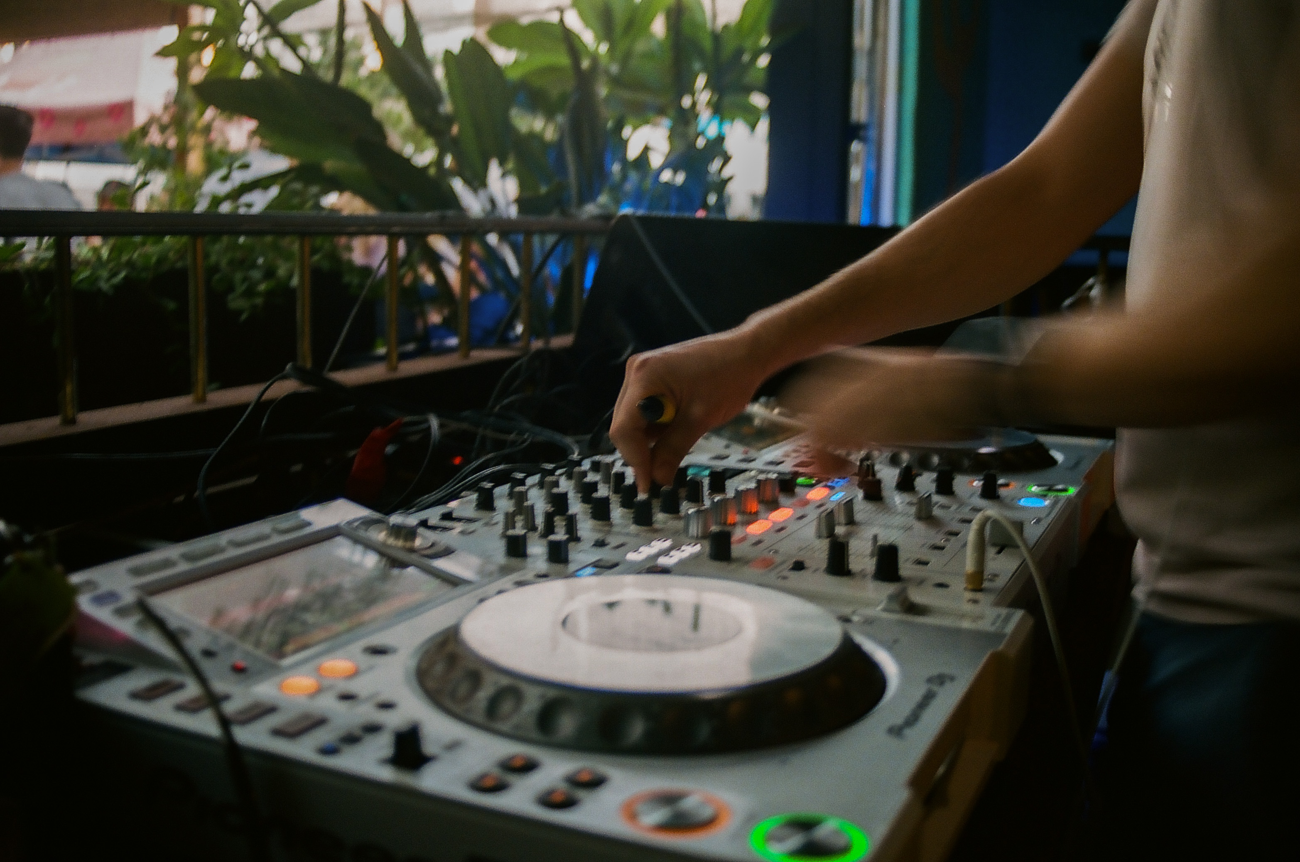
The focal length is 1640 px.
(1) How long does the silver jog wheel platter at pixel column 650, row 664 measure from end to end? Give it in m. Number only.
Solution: 0.204
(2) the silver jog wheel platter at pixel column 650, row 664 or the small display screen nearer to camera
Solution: silver jog wheel platter
